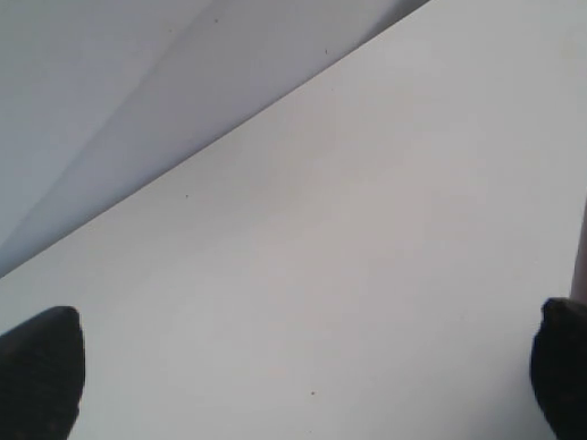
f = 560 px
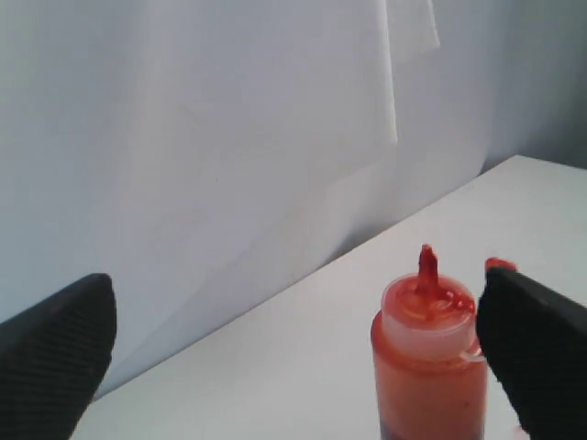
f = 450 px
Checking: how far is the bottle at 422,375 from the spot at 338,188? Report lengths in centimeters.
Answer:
34 cm
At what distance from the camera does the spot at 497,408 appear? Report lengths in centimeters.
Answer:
39 cm
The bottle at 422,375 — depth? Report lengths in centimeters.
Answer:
26 cm
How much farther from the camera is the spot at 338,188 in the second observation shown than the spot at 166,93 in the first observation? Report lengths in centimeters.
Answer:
27 cm
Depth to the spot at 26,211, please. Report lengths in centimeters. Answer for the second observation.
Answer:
35 cm
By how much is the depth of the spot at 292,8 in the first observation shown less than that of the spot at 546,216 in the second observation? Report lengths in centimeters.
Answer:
27 cm
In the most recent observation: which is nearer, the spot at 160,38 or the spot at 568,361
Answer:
the spot at 568,361
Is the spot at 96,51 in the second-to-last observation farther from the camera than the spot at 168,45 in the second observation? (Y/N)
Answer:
N
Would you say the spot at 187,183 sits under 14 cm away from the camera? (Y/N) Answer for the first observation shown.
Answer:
N
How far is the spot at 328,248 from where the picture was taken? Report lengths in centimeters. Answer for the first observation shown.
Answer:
28 cm
